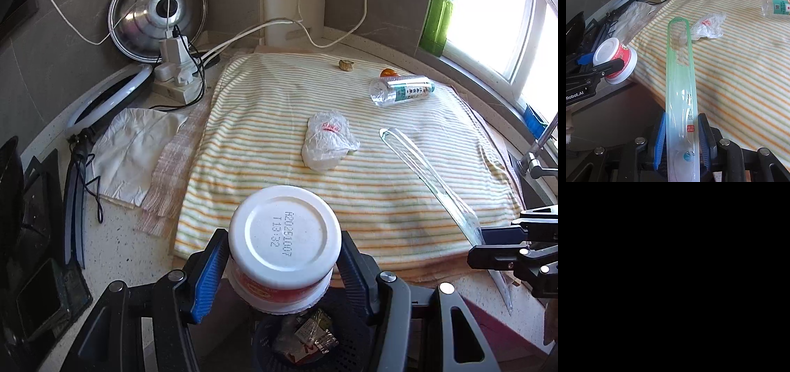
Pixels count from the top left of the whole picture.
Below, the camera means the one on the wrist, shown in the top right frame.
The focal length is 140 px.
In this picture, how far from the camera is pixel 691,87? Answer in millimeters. Roughly 133 millimeters from the viewpoint.
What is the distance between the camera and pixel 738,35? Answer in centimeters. Pixel 738,35 sits about 22.4 centimeters away.
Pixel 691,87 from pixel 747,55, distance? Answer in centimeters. Estimated: 13.3 centimeters.
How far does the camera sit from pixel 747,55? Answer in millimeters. Estimated at 198 millimeters.
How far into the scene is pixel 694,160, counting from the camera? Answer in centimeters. 11.2 centimeters.
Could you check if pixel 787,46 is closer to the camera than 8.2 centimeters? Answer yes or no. no
